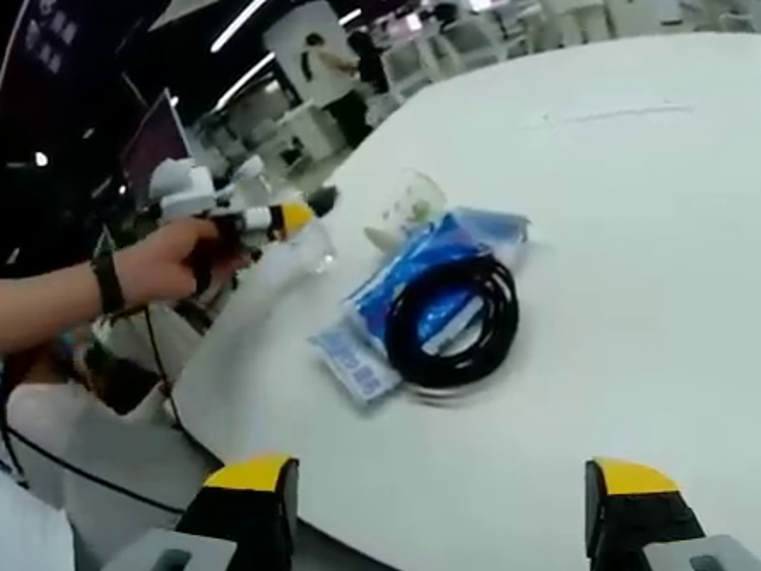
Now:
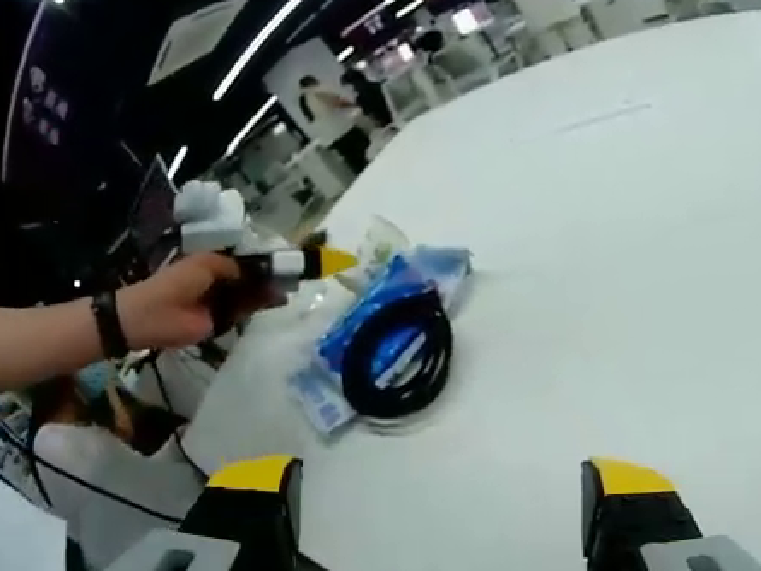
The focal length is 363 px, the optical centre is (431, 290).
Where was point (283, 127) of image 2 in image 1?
[276, 85]
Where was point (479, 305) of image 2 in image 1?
[534, 275]
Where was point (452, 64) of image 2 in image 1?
[462, 38]
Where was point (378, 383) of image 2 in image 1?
[427, 349]
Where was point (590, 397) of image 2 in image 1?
[662, 373]
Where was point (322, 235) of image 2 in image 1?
[332, 191]
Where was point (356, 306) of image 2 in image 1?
[395, 265]
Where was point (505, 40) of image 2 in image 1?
[516, 22]
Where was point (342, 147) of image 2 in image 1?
[336, 110]
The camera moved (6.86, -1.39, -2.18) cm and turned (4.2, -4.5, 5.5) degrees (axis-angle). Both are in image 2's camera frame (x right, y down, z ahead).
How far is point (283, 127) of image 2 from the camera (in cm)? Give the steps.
Same point in image 1: (276, 85)
Lens distortion: too large to triangulate
Depth by eye ≈ 432.9 cm
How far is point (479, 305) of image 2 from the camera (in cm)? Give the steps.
Same point in image 1: (534, 275)
Lens distortion: small
Corrected for the turn = (534, 275) rotated by (-4.2, 4.5, -5.5) degrees = (565, 290)
Disparity in x = 565 − 479 = 86 px
Pixels from centre = 565 − 431 = 134 px
Depth = (focal length × move right − pixels from centre × move ahead) / disparity = (363 × 6.86 − 134 × (-2.18)) / 86 = (2490.18 − (-292.12)) / 86 = 2782.3 / 86 = 32.4 cm
